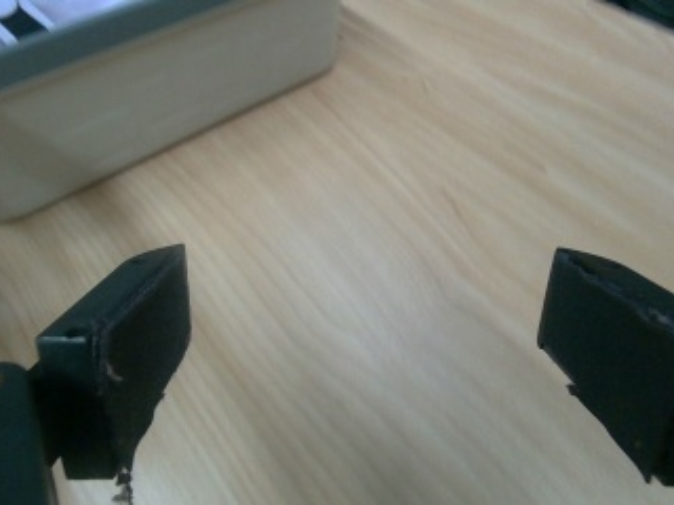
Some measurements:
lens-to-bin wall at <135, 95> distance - 0.227 m
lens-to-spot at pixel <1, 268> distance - 0.221 m
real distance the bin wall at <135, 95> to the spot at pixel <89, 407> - 0.204 m
